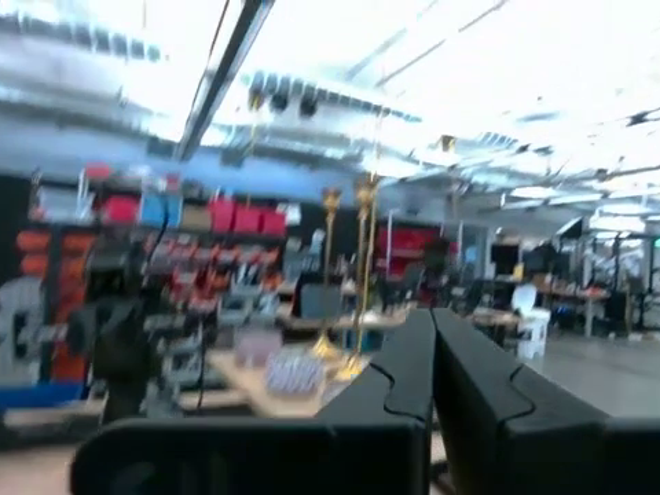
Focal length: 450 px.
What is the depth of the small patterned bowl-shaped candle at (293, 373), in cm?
45.8
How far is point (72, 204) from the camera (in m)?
2.316
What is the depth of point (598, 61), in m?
3.412
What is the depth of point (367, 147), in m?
4.889
